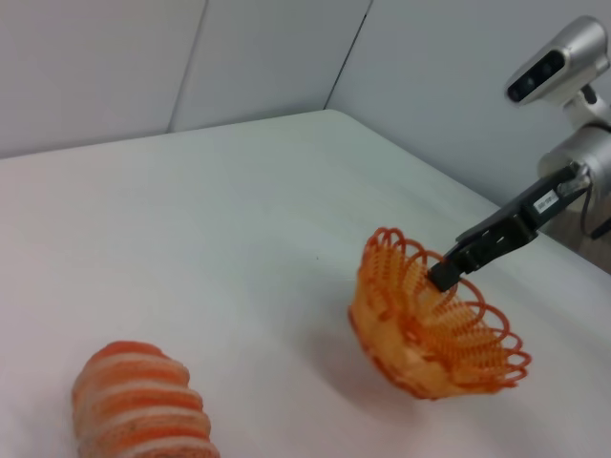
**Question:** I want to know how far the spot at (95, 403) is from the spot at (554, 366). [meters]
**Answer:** Around 0.418 meters, point to point.

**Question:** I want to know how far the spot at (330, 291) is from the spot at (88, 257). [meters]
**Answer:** Around 0.194 meters, point to point.

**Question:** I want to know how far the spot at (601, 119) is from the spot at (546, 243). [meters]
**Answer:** Around 0.360 meters, point to point.

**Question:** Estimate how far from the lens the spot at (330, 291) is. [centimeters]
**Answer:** 48.8 centimeters, roughly.

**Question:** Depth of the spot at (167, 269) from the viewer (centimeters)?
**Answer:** About 42.6 centimeters from the camera.

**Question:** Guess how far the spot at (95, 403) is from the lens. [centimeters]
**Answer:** 27.0 centimeters from the camera.

